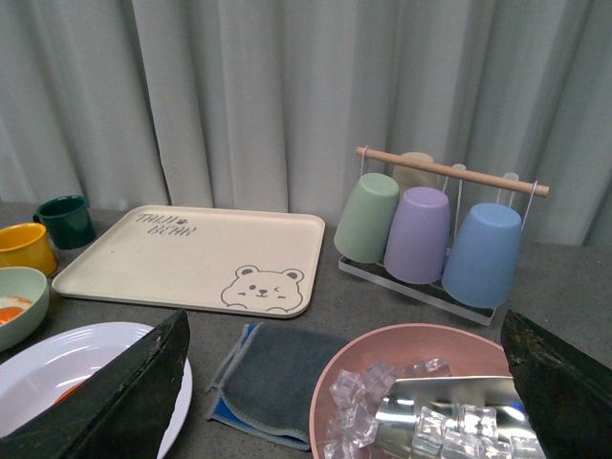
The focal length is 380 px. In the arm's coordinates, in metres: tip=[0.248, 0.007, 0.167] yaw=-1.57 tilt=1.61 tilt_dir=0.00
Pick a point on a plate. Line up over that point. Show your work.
Plate: pixel (62, 360)
Where the gripper would land: below the picture
Gap right in the picture ≈ -0.279 m
Gap up in the picture ≈ 0.219 m
Picture right, in the arm's axes = (cos(yaw), sin(yaw)) = (cos(-1.57), sin(-1.57)) = (0.001, -1.000)
Picture up, in the arm's axes = (-sin(yaw), cos(yaw)) = (1.000, 0.001)
Move = gap right × picture right + gap up × picture up = -0.279 × (0.001, -1.000) + 0.219 × (1.000, 0.001) = (0.219, 0.279) m
Goal = tip + move = (0.248, 0.007) + (0.219, 0.279) = (0.467, 0.286) m
Distance to move = √(0.219² + 0.279²) = 0.355 m
Lined up before moving (within 0.02 m)? 0.355 ≥ 0.02, so no
